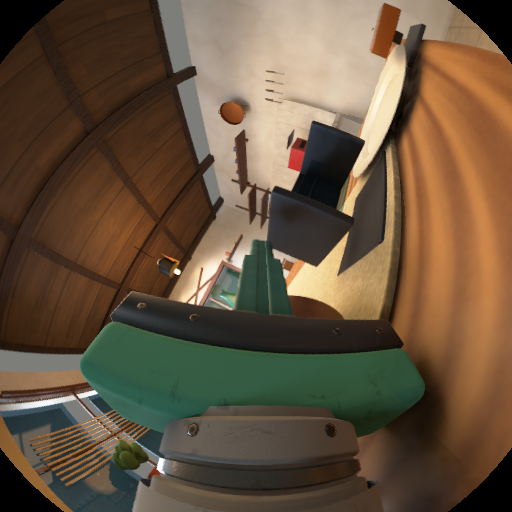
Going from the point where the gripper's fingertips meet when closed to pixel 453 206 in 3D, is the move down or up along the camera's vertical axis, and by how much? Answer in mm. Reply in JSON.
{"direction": "up", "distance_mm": 25}

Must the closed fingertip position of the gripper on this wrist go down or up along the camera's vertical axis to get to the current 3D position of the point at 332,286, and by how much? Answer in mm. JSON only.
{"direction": "down", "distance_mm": 50}

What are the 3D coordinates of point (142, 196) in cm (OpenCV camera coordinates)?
(-177.5, -93.0, 255.8)

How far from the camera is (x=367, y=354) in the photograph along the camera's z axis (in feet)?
0.19

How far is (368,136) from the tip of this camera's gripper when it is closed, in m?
0.41

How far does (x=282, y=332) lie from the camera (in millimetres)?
69

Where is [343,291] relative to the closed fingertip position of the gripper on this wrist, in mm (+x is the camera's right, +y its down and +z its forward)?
(98, 48, -1)

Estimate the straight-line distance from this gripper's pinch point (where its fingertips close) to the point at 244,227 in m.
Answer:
5.29

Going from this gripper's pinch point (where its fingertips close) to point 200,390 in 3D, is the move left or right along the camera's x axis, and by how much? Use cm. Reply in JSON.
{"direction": "left", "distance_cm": 2.0}

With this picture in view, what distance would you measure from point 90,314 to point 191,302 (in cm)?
266.8

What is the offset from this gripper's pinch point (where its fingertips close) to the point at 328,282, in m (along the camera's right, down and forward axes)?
(0.112, 0.049, 0.086)

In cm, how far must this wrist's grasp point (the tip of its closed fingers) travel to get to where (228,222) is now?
543.0

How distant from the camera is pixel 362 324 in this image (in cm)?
7.7

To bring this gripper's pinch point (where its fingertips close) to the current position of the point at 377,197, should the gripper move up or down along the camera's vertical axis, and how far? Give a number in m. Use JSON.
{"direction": "up", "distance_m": 0.065}

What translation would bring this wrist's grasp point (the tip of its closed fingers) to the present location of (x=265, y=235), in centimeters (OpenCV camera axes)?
(25.9, -56.3, 512.2)

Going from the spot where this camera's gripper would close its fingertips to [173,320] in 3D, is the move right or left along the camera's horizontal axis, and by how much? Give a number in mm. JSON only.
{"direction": "left", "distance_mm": 36}

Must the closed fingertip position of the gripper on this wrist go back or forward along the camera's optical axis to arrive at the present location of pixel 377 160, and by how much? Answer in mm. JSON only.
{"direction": "forward", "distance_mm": 23}

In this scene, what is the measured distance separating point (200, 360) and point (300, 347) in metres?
0.04

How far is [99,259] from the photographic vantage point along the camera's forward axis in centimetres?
217.7

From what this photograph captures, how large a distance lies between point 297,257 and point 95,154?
2580 millimetres
